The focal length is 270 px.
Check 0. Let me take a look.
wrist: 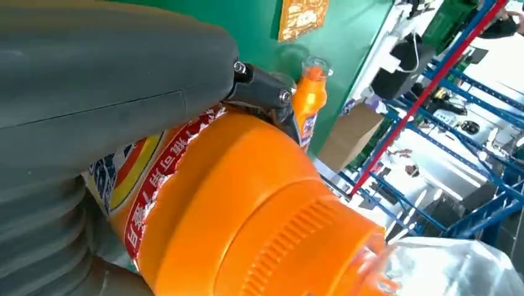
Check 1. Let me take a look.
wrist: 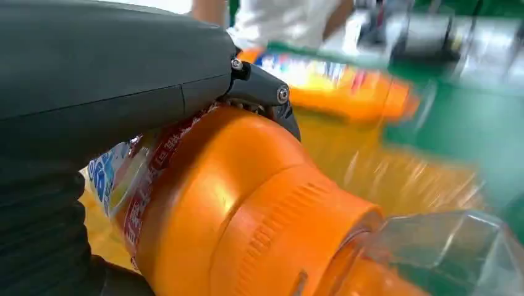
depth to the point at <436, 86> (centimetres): 49.3
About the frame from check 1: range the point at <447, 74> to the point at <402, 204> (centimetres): 40.4
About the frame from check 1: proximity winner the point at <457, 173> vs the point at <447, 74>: point at <457, 173>
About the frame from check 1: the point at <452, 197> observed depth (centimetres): 27.0
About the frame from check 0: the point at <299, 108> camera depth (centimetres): 50.9
